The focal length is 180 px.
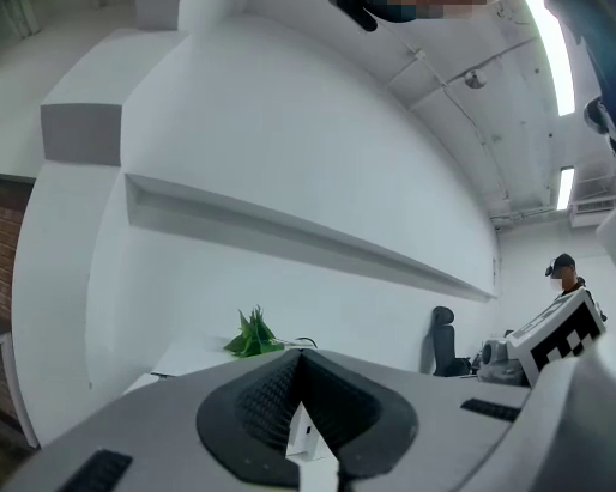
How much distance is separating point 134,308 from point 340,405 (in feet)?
2.656

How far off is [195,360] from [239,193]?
1.701 feet

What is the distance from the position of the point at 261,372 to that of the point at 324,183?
773mm

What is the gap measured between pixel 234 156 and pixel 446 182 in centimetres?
189.8

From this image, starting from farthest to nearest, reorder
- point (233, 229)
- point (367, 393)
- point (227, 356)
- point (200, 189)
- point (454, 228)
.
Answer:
point (454, 228) > point (233, 229) > point (200, 189) > point (227, 356) > point (367, 393)

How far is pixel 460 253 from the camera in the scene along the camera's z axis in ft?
4.710

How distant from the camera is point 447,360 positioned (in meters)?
1.145

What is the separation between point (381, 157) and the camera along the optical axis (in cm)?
101.9

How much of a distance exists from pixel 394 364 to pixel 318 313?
79.4 centimetres

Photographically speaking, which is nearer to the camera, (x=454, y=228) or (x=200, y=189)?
(x=200, y=189)

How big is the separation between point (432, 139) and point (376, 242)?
65.12 inches

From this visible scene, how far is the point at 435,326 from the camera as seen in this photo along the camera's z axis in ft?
4.273

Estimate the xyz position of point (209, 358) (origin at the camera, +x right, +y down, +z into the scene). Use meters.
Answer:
(-0.218, 0.246, 0.322)

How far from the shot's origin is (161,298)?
551 millimetres

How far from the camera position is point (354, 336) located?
92.7cm

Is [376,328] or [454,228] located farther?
[454,228]

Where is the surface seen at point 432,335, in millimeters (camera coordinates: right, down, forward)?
(1122, 781, 1327)

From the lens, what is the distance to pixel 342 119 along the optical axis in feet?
3.035

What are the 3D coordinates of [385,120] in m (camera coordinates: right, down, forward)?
(0.576, -0.946, 1.168)

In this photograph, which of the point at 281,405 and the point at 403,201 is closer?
the point at 281,405

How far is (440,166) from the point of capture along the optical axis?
152.7cm

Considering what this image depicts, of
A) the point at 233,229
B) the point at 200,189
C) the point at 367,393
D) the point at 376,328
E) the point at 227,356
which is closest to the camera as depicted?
the point at 367,393

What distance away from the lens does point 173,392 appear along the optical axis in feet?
0.162
